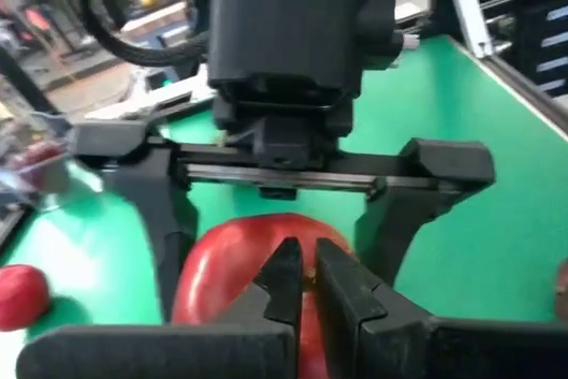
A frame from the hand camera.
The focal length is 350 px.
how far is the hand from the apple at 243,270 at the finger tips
Around 0.029 m to the apple at 243,270.
